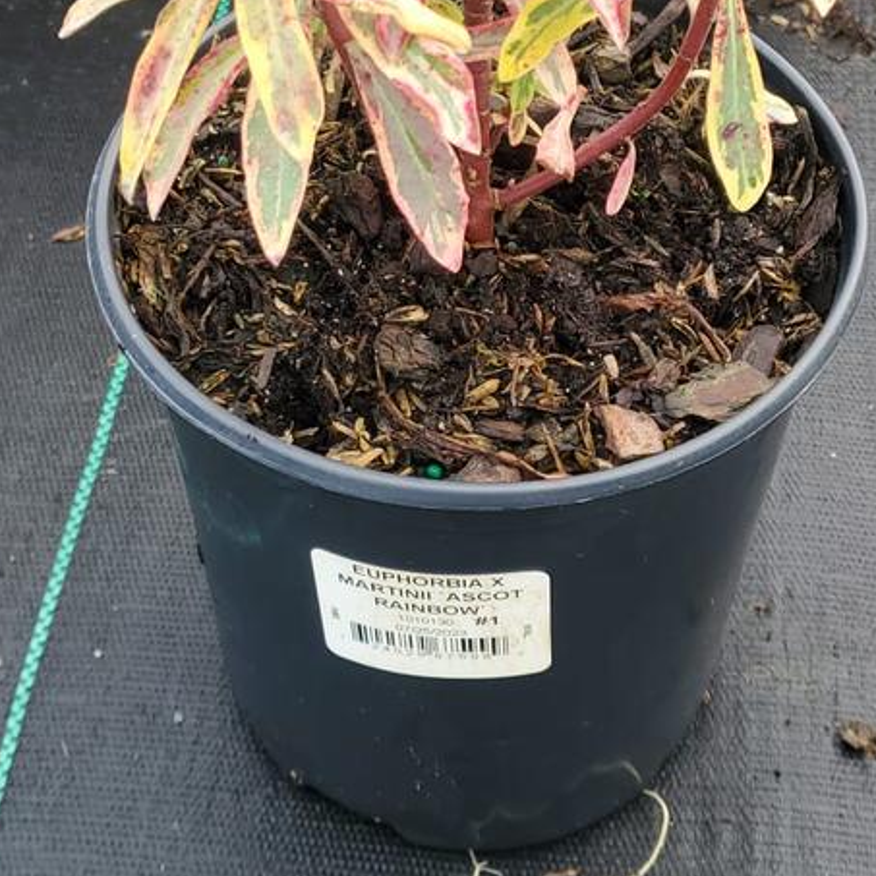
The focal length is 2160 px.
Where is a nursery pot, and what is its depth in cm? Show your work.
Pixel: (476, 590)
Endpoints: (221, 637), (749, 538)
Span in pixels = √((749 - 221)² + (637 - 538)²) = 537 px
Physical span ≈ 12.5 cm
Distance from the camera = focal length · physical span / span in pixels = 2160 · 12.5 / 537 = 50.3 cm
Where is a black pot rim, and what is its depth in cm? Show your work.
Pixel: (447, 488)
Endpoints: (157, 389), (847, 320)
Span in pixels = √((847 - 157)² + (389 - 320)²) = 693 px
Physical span ≈ 14.8 cm
Distance from the camera = focal length · physical span / span in pixels = 2160 · 14.8 / 693 = 46.1 cm
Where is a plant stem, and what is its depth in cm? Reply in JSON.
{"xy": [666, 84], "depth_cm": 47.3}
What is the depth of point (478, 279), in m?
0.504
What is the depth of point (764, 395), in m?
0.467
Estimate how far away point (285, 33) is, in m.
0.405
